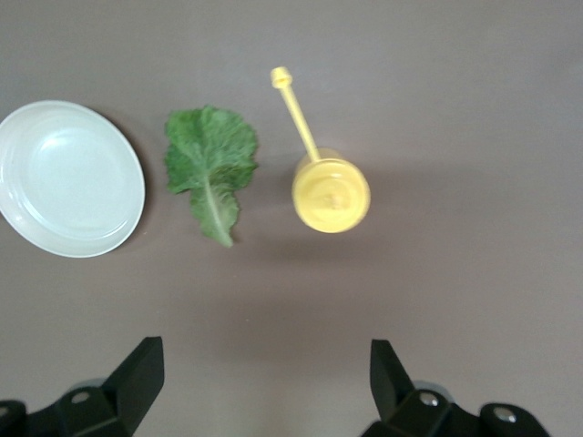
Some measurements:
the lettuce at pixel (x=210, y=168) to the point at (x=362, y=194) depth separation ... 0.145 meters
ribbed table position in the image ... no ribbed table in this image
